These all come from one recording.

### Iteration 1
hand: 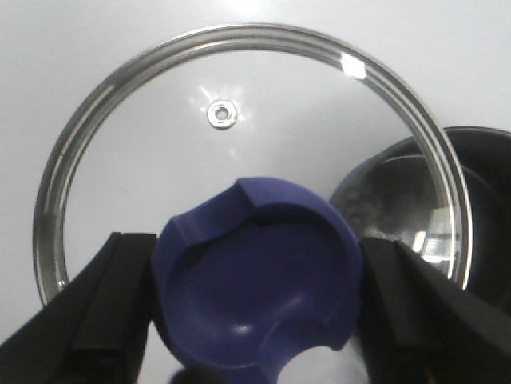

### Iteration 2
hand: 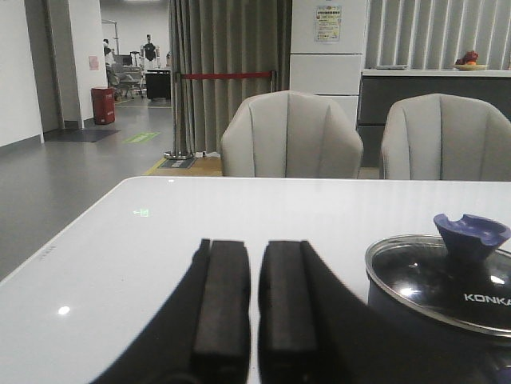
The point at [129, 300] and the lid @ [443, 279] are 0.338 m apart.
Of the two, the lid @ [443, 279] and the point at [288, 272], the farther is the lid @ [443, 279].
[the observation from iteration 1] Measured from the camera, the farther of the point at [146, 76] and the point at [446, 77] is the point at [446, 77].
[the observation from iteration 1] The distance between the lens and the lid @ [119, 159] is 0.320 m.
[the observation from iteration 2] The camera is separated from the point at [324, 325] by 0.078 m.
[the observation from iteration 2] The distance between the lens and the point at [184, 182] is 0.890 m.
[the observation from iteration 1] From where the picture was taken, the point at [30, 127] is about 0.336 m away.
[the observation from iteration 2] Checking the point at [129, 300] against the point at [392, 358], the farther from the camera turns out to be the point at [129, 300].
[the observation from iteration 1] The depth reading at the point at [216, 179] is 0.330 m.
